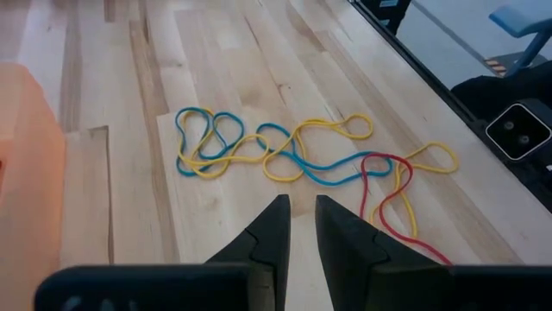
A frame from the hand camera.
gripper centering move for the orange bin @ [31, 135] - left 18.3cm and up 0.4cm
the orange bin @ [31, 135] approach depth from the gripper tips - 9.0cm
